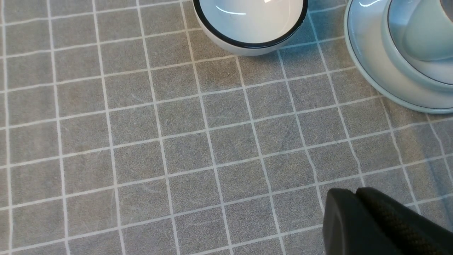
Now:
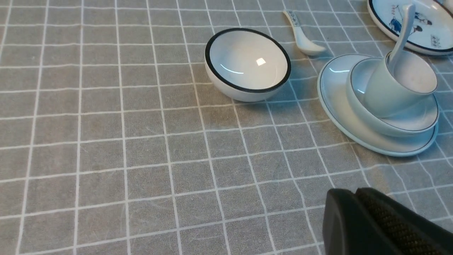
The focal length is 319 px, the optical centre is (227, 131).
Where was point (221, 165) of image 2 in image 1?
[220, 136]
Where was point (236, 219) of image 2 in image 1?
[237, 201]
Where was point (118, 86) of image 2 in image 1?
[95, 42]
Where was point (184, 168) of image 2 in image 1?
[178, 142]
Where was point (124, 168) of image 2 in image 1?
[110, 147]
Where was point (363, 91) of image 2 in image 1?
[405, 24]
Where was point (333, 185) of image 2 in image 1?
[354, 154]
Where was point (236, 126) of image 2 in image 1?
[239, 84]
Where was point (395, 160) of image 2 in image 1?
[435, 116]
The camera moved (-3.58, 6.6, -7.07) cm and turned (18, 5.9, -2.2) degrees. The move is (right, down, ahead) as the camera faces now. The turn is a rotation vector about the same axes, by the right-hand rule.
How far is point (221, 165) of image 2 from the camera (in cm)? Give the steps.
In image 1: (220, 136)
Lens distortion: small
Without the rotation = (220, 136) rotated by (-18, -5.9, 2.2) degrees = (183, 240)
Shift in y = 240 - 165 = 75 px
Pixels from centre = 240 - 131 = 109 px
Depth = (focal length * move down - pixels from centre * move ahead) / shift = (319 * 6.6 - 109 * (-7.07)) / 75 = (2105.4 - (-770.63)) / 75 = 2876.03 / 75 = 38.3 cm
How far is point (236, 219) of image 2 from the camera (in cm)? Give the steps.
In image 1: (237, 201)
Lens distortion: small
Without the rotation = (237, 201) rotated by (-18, -5.9, 2.2) degrees = (198, 318)
Shift in y = 318 - 219 = 99 px
Pixels from centre = 318 - 131 = 187 px
Depth = (focal length * move down - pixels from centre * move ahead) / shift = (319 * 6.6 - 187 * (-7.07)) / 99 = (2105.4 - (-1322.09)) / 99 = 3427.49 / 99 = 34.6 cm
